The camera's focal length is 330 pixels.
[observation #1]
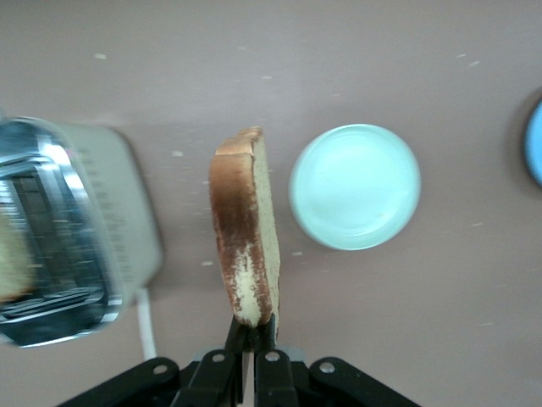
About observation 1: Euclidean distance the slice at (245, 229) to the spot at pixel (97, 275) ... 0.305 m
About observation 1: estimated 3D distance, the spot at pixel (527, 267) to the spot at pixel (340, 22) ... 0.516 m
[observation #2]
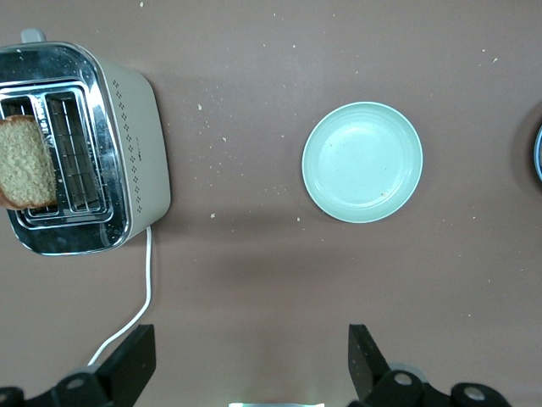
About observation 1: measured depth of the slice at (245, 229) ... 0.135 m
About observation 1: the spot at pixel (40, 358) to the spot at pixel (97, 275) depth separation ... 0.216 m
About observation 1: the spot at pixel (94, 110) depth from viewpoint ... 0.504 m
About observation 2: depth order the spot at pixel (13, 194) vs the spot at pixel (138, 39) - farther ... The spot at pixel (138, 39)
